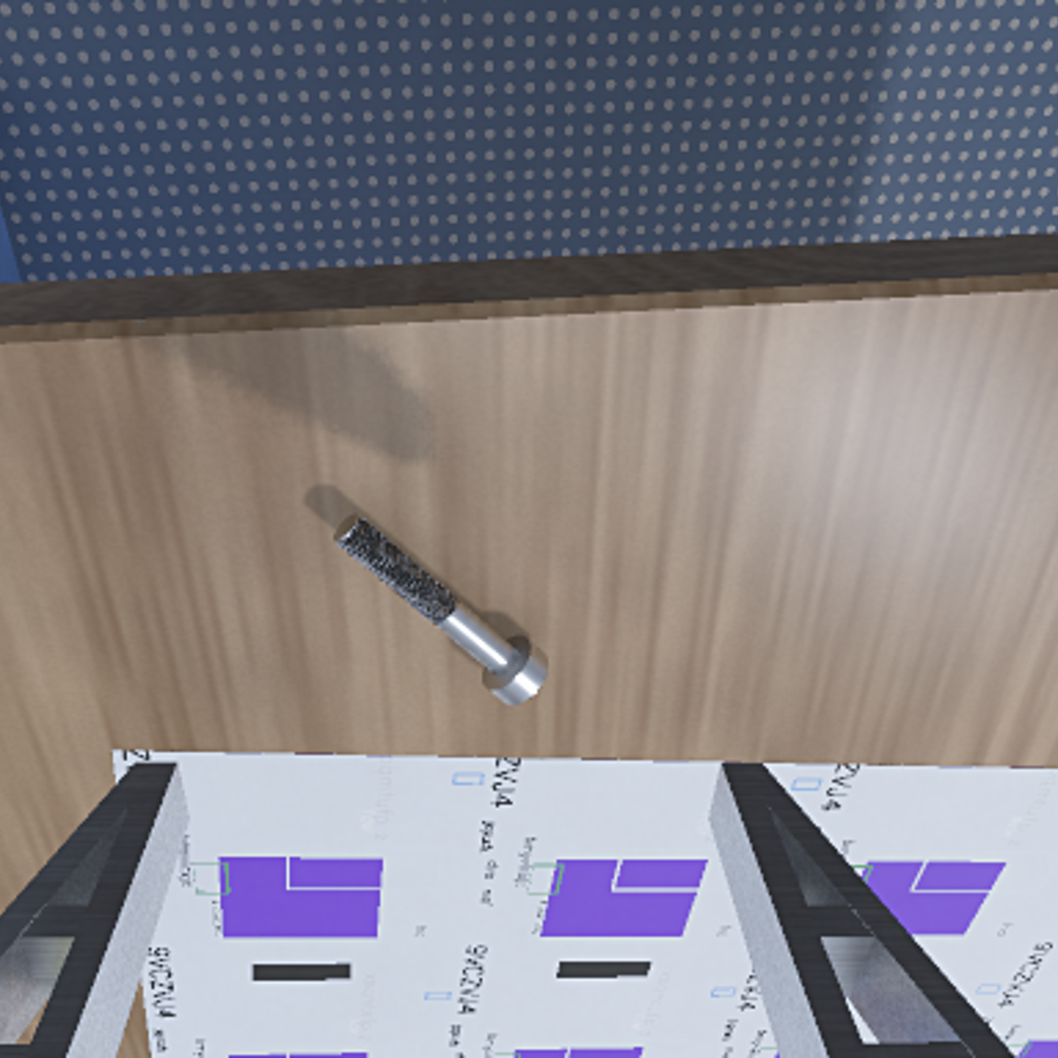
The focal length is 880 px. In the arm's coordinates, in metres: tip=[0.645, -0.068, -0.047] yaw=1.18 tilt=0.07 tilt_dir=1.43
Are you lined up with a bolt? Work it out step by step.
Bolt: pixel (502, 659)
Where the gripper would land: (431, 565)
Offset right in the picture ~ 0.011 m
Offset up in the picture ~ -0.015 m
Picture right, in the arm's axes = (cos(yaw), sin(yaw)) = (cos(1.18), sin(1.18)) = (0.381, 0.925)
Picture up, in the arm's axes = (-sin(yaw), cos(yaw)) = (-0.925, 0.381)
Move = offset right * picture right + offset up * picture up = 0.011 * (0.381, 0.925) + (-0.015) * (-0.925, 0.381) = (0.018, 0.004) m
Goal = tip + move = (0.645, -0.068) + (0.018, 0.004) = (0.663, -0.064) m
Length of the move = sqrt(0.018**2 + 0.004**2) = 0.018 m
Lined up (within 0.02 m)? 0.018 < 0.02, so yes
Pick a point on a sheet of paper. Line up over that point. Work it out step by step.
Sheet of paper: pixel (629, 905)
Where the gripper would land: (431, 565)
Offset right in the picture ~ 0.044 m
Offset up in the picture ~ -0.092 m
Picture right, in the arm's axes = (cos(yaw), sin(yaw)) = (cos(1.18), sin(1.18)) = (0.381, 0.925)
Picture up, in the arm's axes = (-sin(yaw), cos(yaw)) = (-0.925, 0.381)
Move = offset right * picture right + offset up * picture up = 0.044 * (0.381, 0.925) + (-0.092) * (-0.925, 0.381) = (0.102, 0.006) m
Goal = tip + move = (0.645, -0.068) + (0.102, 0.006) = (0.747, -0.062) m
Length of the move = sqrt(0.102**2 + 0.006**2) = 0.102 m
Lined up already (within 0.02 m)? 0.102 >= 0.02, so no
